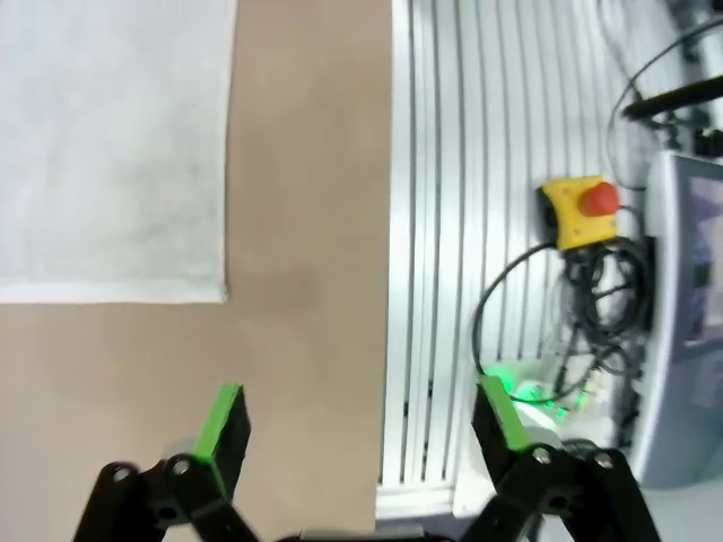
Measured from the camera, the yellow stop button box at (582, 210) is 16.3in away.
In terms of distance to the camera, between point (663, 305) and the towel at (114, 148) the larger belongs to point (663, 305).
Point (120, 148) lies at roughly 11.4in from the camera.
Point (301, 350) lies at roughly 13.0in from the camera.
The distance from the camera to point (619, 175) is 19.2in.
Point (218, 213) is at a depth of 12.1in.
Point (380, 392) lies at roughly 13.4in from the camera.
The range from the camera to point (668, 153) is 16.6in.
